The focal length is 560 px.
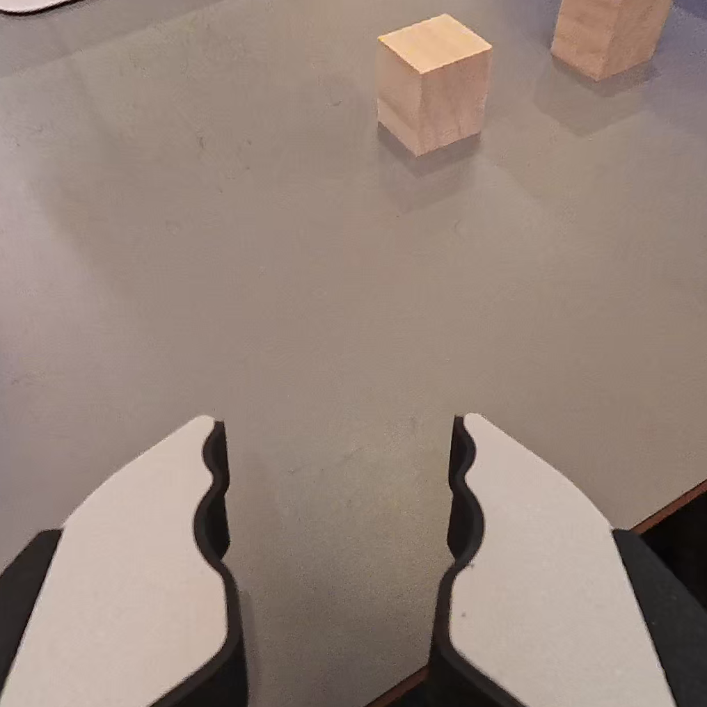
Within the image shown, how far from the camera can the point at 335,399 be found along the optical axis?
0.211m

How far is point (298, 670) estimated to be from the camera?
0.148 metres

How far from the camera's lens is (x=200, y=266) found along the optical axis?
26.2 cm

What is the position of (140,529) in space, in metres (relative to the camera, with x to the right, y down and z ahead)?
(-0.035, 0.029, 0.086)

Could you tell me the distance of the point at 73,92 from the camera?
36.4 cm

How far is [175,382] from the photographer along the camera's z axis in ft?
0.723

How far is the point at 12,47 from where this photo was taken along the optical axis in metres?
0.404

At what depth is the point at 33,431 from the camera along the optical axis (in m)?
0.208

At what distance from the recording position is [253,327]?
9.33 inches

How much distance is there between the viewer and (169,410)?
211 mm
